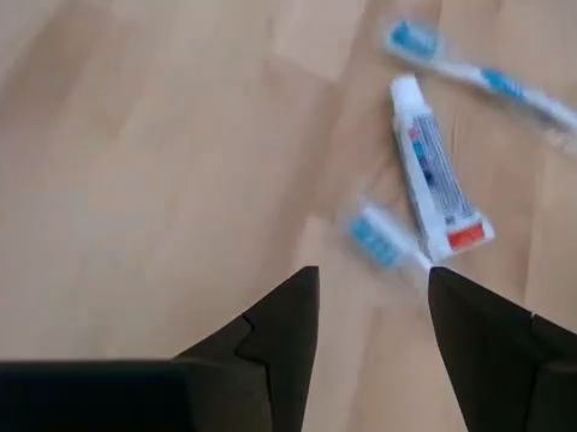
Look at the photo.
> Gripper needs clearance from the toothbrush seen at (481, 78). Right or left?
Left.
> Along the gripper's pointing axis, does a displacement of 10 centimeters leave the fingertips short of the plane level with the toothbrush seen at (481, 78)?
Yes.
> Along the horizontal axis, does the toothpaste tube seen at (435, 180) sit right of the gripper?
Yes.
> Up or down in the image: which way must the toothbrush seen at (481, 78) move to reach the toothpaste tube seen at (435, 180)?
Down.
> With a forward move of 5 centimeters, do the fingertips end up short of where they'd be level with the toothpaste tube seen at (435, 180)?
Yes.
